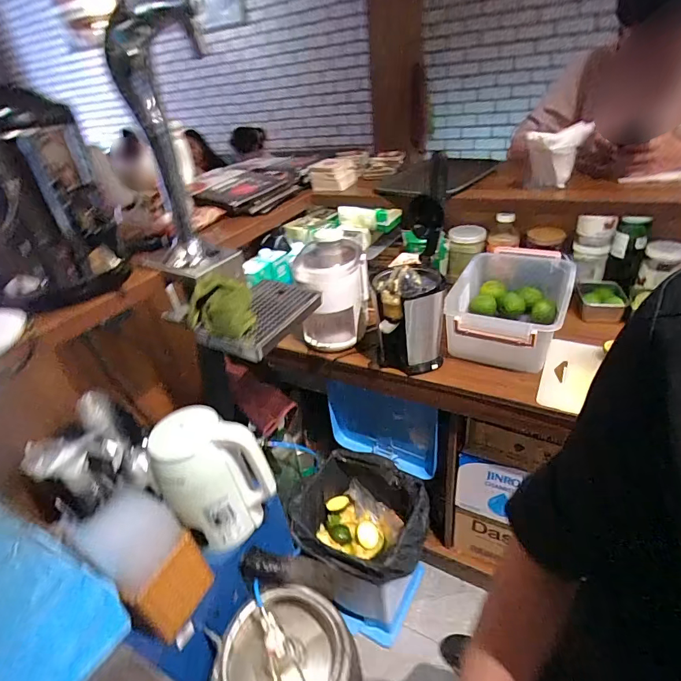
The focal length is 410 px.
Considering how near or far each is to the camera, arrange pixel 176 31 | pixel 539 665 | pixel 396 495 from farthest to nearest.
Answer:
pixel 396 495, pixel 176 31, pixel 539 665

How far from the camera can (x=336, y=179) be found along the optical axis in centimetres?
118.7

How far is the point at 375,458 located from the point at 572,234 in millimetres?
834

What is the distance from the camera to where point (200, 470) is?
2.374 ft

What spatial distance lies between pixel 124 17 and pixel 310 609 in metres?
1.054

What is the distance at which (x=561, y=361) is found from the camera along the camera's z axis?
937 mm

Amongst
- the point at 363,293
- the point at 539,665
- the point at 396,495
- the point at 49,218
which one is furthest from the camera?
the point at 396,495

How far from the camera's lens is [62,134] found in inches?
25.82

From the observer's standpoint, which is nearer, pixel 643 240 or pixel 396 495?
pixel 643 240

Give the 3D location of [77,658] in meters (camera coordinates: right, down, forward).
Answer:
(-0.351, 0.425, 0.547)

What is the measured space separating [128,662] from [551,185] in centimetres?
115.2

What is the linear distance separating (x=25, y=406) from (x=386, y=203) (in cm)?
96.3

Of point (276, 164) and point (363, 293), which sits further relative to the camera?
point (276, 164)

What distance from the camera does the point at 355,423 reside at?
1.281 meters

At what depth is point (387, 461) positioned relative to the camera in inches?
49.09

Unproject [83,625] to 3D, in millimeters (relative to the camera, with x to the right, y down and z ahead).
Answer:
(-359, 398, 571)

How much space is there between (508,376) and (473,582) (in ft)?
2.423

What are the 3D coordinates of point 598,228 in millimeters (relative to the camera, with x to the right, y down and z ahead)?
(654, -285, 1036)

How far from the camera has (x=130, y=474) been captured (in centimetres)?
87.6

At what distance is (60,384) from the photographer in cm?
88.2

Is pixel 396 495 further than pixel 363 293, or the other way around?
pixel 396 495

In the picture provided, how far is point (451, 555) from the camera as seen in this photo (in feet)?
4.176

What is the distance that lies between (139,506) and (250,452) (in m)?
0.194
